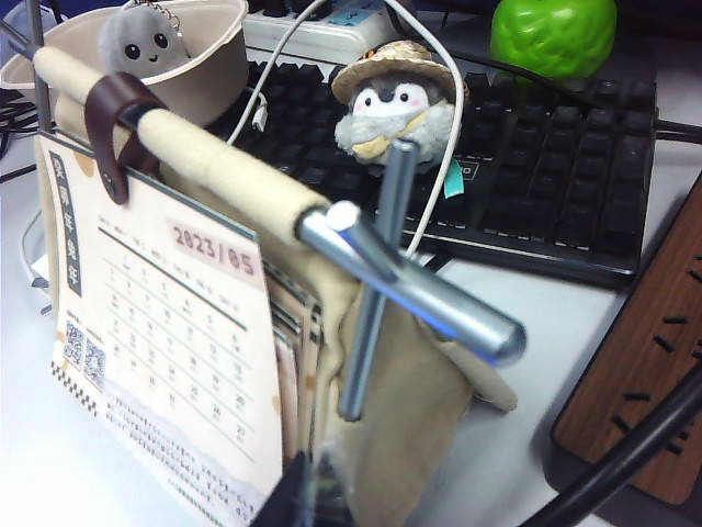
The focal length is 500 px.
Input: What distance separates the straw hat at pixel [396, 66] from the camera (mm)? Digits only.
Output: 255
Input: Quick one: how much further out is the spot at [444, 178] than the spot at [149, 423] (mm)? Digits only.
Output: 90
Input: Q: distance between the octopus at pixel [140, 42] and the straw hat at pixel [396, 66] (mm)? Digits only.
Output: 189
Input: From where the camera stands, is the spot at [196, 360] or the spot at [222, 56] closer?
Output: spot at [196, 360]
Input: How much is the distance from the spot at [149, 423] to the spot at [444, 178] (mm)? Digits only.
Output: 185
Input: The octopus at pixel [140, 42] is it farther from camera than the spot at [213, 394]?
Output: Yes
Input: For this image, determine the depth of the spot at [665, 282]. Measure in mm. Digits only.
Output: 217
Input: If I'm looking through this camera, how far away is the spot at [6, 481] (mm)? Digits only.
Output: 229
